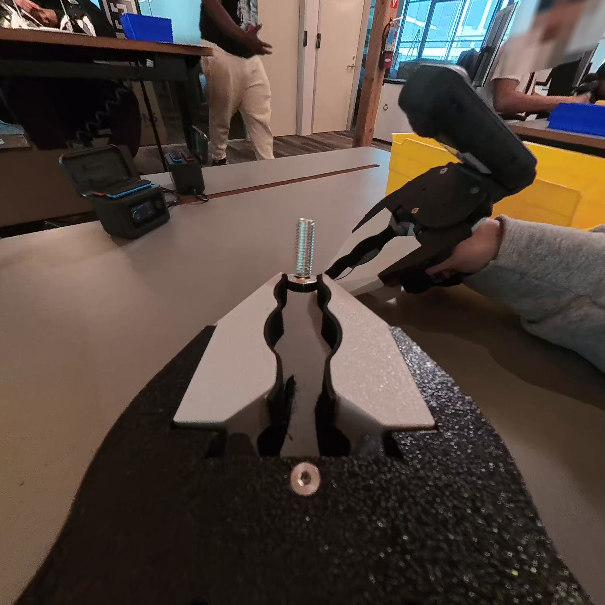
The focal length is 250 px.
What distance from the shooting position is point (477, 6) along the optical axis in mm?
3847

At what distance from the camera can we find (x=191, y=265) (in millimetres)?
292

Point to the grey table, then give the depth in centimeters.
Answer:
[98, 311], 23.1 centimeters

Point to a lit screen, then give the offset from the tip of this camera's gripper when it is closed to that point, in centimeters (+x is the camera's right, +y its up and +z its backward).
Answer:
[144,212], offset (-20.2, 10.0, -17.3)

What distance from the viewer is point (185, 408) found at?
66mm

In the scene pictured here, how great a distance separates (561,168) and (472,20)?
228.49 inches

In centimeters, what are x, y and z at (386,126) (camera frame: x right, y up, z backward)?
(131.8, 277.7, -399.9)

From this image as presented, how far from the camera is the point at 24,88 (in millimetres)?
1101

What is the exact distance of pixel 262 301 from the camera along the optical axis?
109 millimetres

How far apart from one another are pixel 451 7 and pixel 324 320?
647.5cm

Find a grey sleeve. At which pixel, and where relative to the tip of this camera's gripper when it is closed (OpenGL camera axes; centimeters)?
(540, 278), offset (19.2, 0.4, -5.3)

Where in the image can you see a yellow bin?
(556,183)

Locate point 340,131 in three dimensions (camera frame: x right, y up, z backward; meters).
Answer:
(0.704, 3.145, -4.669)

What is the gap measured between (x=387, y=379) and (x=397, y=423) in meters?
0.014

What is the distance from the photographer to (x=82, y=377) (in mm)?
184

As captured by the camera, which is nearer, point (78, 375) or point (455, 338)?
point (78, 375)

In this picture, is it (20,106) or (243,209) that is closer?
(243,209)

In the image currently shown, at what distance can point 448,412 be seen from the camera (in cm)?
6.6

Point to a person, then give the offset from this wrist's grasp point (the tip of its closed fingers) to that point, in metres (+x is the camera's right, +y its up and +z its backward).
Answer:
(239, 82), offset (-0.427, 1.466, -1.554)

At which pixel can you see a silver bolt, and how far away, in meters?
(305,245), 0.130 meters

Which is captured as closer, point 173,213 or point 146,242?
point 146,242

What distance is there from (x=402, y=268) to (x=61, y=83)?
1737mm

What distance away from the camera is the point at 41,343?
0.202m
